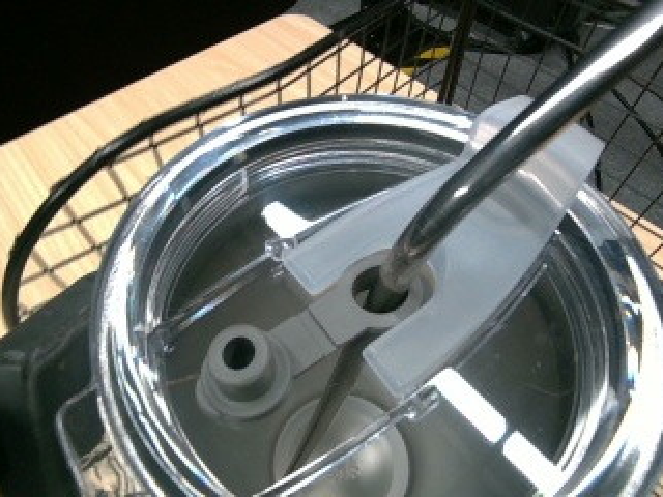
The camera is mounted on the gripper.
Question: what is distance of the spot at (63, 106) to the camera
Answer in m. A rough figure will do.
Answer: 1.16

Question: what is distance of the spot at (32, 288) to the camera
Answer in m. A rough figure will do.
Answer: 0.27

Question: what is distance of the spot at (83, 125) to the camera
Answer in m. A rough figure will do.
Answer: 0.35

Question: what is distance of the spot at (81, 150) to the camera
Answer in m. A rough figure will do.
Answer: 0.33

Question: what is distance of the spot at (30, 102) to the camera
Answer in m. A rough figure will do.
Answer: 1.11

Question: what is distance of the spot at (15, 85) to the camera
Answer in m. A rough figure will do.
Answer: 1.06

